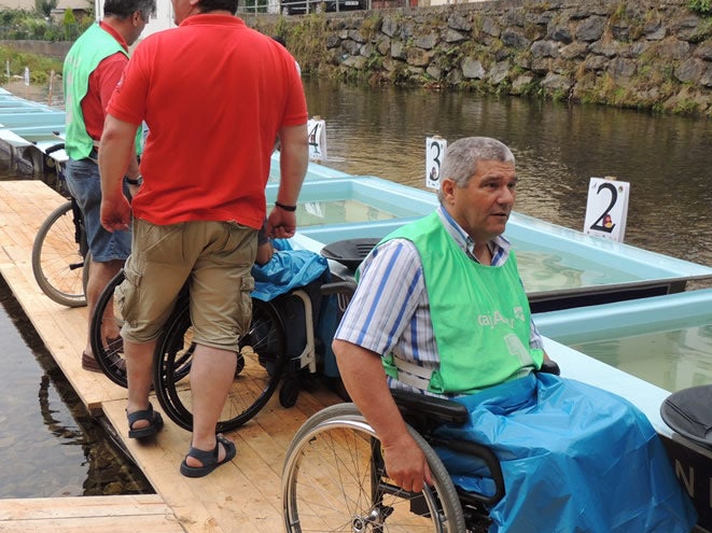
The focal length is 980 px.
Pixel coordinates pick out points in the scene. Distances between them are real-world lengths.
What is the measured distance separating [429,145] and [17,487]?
3646 millimetres

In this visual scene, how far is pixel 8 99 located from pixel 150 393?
1462cm

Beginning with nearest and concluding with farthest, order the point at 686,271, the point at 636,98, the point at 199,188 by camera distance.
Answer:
the point at 199,188 → the point at 686,271 → the point at 636,98

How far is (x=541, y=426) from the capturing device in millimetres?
2256

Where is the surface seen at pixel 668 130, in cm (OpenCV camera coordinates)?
(463, -202, 1467)

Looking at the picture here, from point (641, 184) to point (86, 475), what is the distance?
26.6ft

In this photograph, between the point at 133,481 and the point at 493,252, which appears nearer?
the point at 493,252

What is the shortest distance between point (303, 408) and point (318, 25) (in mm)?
25491

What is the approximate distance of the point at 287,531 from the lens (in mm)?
2717

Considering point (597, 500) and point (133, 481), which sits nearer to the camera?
point (597, 500)

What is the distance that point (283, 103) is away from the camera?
3.29m

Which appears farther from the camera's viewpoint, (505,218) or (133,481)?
(133,481)

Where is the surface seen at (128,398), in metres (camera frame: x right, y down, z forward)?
(-0.85, 0.49, 3.67)

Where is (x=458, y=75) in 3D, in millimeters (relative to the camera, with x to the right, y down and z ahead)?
(2350, -4385, 22584)

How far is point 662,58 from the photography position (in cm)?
1721

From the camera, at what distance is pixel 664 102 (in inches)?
670

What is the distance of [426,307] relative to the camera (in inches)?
93.8

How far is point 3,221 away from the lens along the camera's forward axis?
25.1 feet

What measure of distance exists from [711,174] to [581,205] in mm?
2366

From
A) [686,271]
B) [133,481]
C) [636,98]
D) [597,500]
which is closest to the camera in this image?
[597,500]

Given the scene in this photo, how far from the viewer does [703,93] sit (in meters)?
16.4

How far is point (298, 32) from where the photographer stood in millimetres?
29063

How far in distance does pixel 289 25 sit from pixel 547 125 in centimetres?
1592
